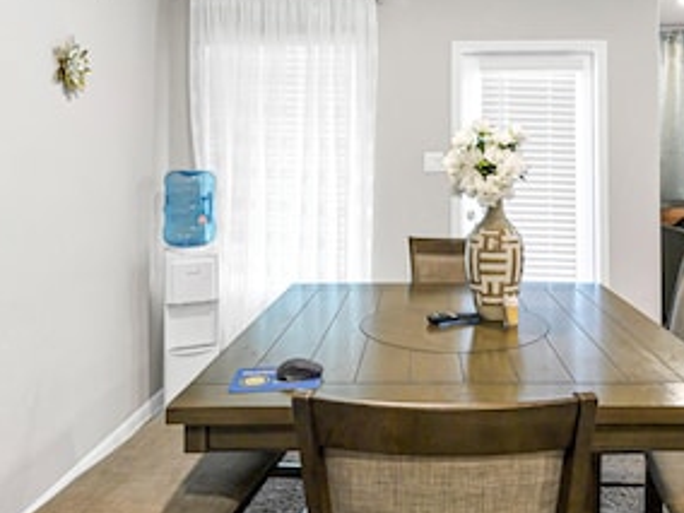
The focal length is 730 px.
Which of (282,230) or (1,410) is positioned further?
(282,230)

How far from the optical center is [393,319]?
218cm

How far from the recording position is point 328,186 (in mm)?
3909

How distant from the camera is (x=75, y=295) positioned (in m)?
3.07

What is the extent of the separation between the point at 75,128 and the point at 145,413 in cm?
156

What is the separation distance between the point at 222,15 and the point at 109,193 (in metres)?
1.19

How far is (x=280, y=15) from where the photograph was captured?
3.83 meters

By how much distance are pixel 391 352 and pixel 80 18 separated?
6.82 feet

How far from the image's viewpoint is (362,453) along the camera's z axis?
1.13m

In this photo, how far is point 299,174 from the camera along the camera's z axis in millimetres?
3912

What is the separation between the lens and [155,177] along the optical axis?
3875mm

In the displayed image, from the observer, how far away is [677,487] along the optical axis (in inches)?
64.3

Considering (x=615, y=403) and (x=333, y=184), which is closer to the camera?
(x=615, y=403)

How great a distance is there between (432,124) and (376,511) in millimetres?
2989

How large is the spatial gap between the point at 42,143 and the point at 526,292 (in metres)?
1.86

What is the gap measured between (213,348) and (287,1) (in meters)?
1.85

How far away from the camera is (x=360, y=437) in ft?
3.62

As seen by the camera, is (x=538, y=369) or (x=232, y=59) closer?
(x=538, y=369)

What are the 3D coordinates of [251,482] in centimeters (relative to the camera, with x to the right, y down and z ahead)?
(-20, 52, 176)

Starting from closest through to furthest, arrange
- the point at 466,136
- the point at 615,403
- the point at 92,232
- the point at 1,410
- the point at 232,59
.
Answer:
the point at 615,403, the point at 466,136, the point at 1,410, the point at 92,232, the point at 232,59

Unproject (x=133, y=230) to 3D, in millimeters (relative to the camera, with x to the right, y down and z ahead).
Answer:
(-1008, -143, 3652)

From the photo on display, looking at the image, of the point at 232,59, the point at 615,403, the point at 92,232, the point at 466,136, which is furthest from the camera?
the point at 232,59

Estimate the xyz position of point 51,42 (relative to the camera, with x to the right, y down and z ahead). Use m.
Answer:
(-1.09, -0.82, 2.79)
